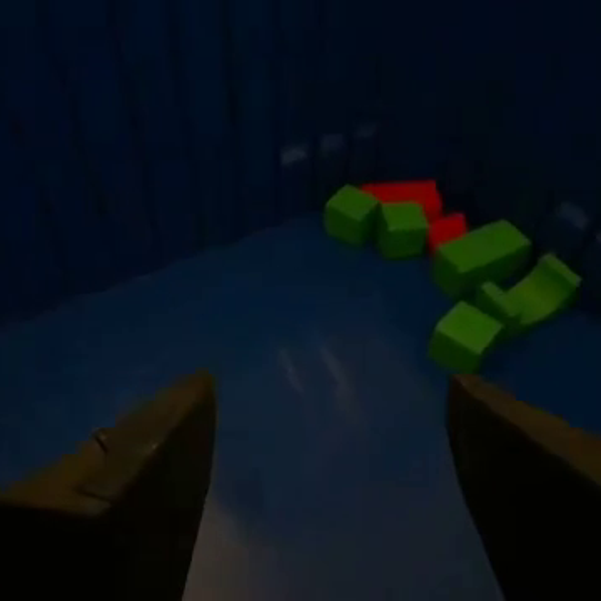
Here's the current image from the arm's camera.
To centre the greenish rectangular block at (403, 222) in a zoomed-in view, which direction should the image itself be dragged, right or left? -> Left.
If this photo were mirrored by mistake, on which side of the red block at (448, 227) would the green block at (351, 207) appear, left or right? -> Right.
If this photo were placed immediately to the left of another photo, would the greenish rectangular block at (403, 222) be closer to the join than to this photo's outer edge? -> Yes.
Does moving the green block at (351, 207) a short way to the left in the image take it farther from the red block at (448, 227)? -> Yes.
